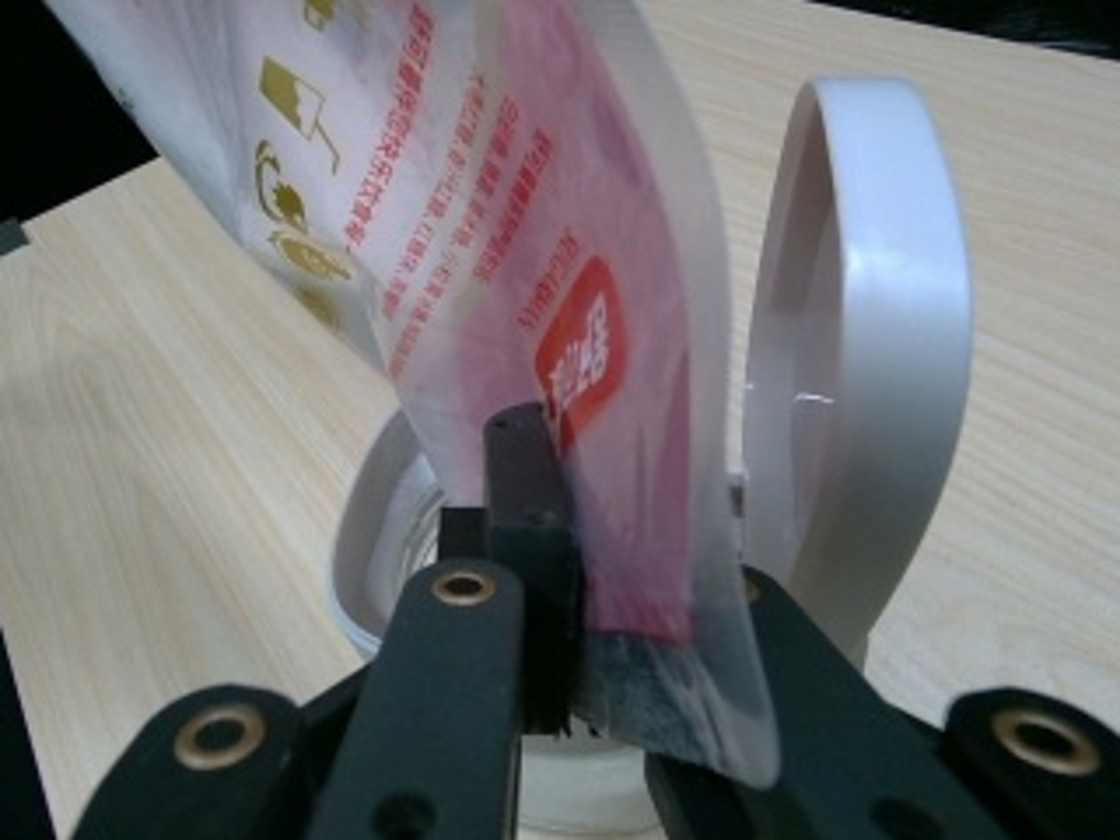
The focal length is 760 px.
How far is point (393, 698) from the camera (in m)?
0.06
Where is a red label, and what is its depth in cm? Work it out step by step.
Position in the image: (582, 351)
Endpoints: (581, 274), (581, 432)
Size in the image = 432 - 274 = 158 px
Physical size ≈ 1.8 cm
Depth = focal length · physical size / size in the image = 760 · 1.8 / 158 = 8.7 cm
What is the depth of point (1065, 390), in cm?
27.4
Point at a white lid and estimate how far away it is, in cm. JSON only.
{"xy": [859, 327], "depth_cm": 7.7}
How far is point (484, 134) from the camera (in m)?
0.10
